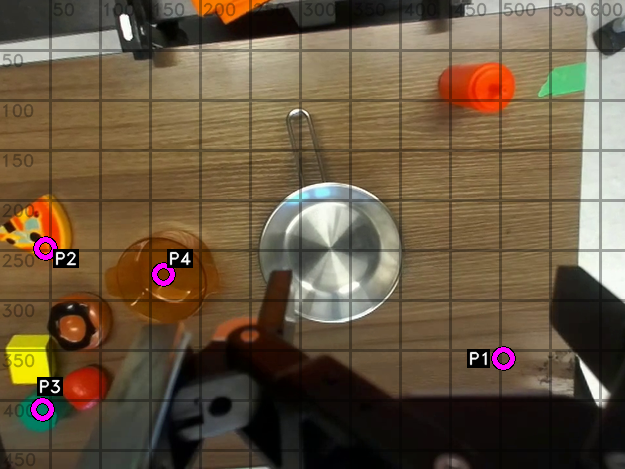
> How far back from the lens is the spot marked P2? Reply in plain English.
I'd say 18.5 inches.
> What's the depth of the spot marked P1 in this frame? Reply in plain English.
It's about 19.3 inches away.
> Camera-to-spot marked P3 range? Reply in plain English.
Close to 19.5 inches.
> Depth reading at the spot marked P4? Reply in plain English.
Depth: 18.9 inches.
